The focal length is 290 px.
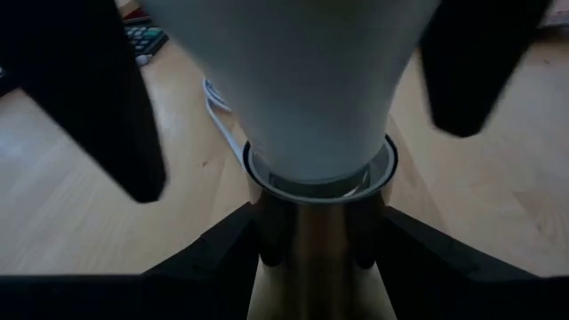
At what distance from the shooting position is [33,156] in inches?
10.43

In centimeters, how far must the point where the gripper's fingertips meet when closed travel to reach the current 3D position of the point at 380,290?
4.4

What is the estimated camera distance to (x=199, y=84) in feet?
1.114

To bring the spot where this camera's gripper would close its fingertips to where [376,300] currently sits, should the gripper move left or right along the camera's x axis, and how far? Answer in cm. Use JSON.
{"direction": "right", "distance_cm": 2.6}

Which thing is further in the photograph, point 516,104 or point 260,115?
point 516,104

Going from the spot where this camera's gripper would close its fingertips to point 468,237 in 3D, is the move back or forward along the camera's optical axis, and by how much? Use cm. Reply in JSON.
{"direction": "forward", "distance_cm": 3.4}

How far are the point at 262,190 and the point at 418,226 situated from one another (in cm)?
4.7

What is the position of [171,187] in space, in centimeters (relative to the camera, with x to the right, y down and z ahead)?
(-8.3, 1.7, 20.5)

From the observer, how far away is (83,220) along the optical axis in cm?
19.1

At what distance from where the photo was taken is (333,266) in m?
0.081

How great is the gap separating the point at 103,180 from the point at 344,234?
0.714 ft

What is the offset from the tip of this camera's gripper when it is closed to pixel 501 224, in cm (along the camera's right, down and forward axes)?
(10.1, 1.3, 3.8)

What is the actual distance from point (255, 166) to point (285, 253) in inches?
1.11

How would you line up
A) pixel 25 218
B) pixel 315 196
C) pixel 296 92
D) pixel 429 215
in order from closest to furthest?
pixel 296 92 → pixel 315 196 → pixel 429 215 → pixel 25 218

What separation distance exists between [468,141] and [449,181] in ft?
0.151

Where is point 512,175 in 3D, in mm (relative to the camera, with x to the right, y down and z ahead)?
(136, 8, 171)

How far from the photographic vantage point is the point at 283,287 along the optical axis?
0.096m

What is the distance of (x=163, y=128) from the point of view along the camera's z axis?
27.0 centimetres

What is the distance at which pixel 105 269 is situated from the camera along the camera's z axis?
0.521 feet

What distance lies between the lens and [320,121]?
5.2 cm

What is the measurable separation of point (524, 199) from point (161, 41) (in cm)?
50.2

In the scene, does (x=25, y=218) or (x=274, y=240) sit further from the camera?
(x=25, y=218)

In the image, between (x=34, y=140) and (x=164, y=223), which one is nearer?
(x=164, y=223)

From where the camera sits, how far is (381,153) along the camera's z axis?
0.072 metres

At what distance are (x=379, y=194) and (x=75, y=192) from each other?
235 millimetres

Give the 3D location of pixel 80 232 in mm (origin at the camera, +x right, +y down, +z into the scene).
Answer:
(-132, 45, 183)

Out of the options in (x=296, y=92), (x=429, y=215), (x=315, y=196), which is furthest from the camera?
(x=429, y=215)
